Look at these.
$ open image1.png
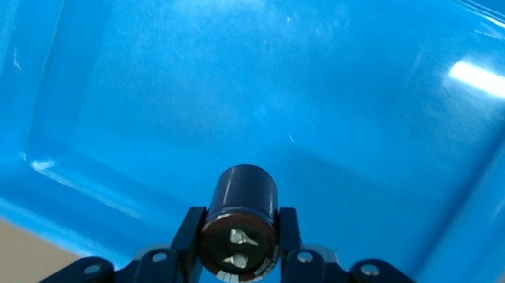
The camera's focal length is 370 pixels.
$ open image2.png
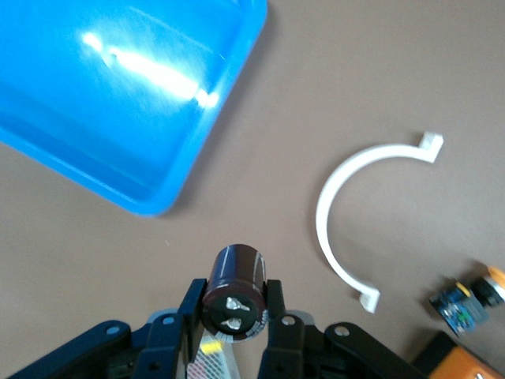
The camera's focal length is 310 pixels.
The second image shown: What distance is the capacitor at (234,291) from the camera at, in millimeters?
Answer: 133
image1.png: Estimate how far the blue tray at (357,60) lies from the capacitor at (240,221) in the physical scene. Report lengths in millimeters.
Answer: 131
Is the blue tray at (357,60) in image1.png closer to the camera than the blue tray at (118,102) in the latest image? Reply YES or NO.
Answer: YES
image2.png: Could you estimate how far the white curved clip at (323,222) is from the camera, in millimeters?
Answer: 323
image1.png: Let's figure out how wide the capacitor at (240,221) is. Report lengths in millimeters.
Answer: 27
